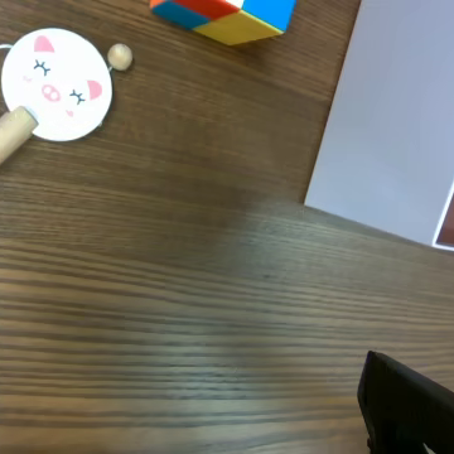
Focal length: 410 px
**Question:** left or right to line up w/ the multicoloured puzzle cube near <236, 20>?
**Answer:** right

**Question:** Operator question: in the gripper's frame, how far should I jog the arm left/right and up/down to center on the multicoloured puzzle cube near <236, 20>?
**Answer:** right 32 mm, up 75 mm

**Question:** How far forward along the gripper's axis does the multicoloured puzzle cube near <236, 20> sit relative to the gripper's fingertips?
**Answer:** about 135 mm

